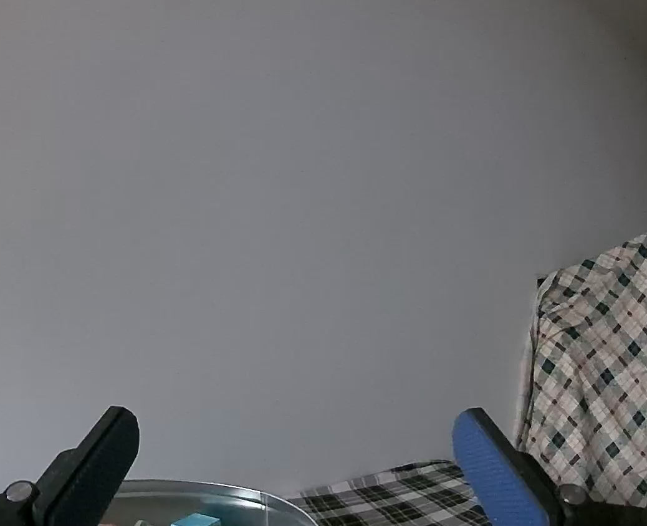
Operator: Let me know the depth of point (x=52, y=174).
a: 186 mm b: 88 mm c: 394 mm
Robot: c
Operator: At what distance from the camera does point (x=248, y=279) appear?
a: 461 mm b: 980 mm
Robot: a
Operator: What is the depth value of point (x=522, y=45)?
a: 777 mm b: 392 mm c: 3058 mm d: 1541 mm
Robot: a
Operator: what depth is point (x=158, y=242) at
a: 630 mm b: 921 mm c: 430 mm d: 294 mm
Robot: c
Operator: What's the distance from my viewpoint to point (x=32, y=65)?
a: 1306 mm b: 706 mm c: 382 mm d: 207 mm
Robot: c
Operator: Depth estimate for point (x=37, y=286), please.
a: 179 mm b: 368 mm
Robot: b
